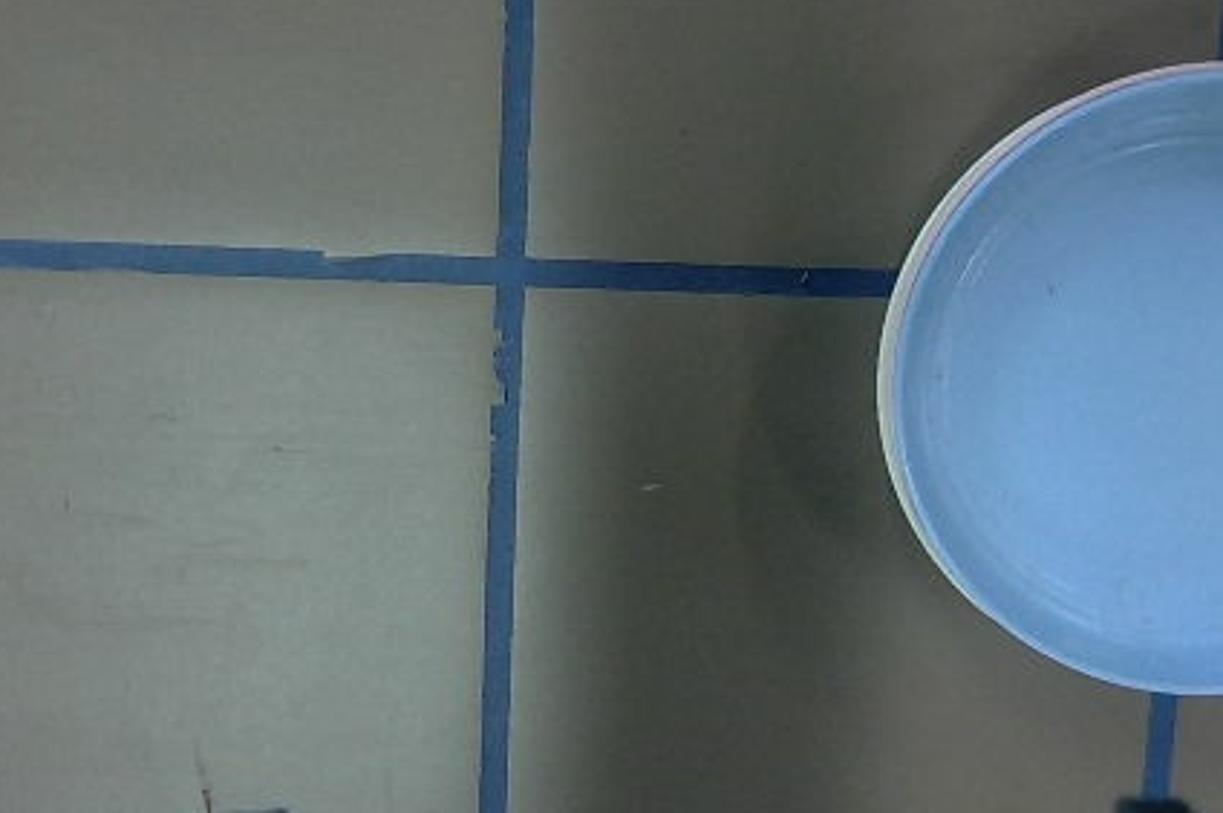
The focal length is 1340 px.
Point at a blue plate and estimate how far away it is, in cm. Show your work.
Location: (1195, 358)
Edge pixels: (1192, 67), (1192, 693)
Size in the image = 693 - 67 = 626 px
Real size ≈ 20.7 cm
Distance from the camera = focal length × real size / size in the image = 1340 × 20.7 / 626 = 44.3 cm
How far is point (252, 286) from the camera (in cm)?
45.8
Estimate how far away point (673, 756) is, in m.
0.483
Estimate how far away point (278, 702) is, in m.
0.478
